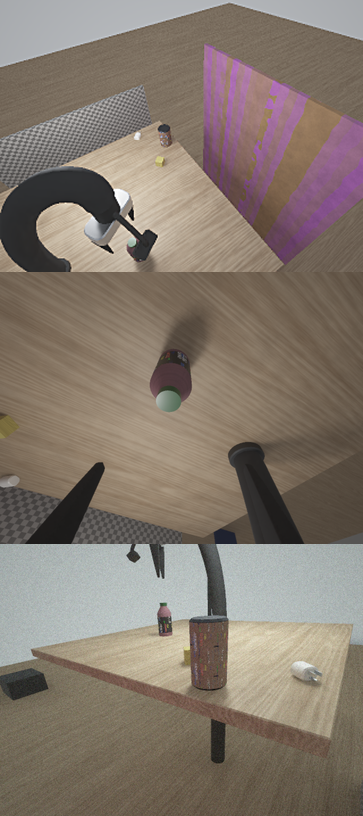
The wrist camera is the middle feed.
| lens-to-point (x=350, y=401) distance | 13.5 inches |
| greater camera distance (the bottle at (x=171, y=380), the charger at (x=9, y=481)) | the charger |
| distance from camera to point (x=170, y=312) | 10.1 inches |
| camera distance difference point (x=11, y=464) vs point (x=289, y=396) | 5.3 inches |
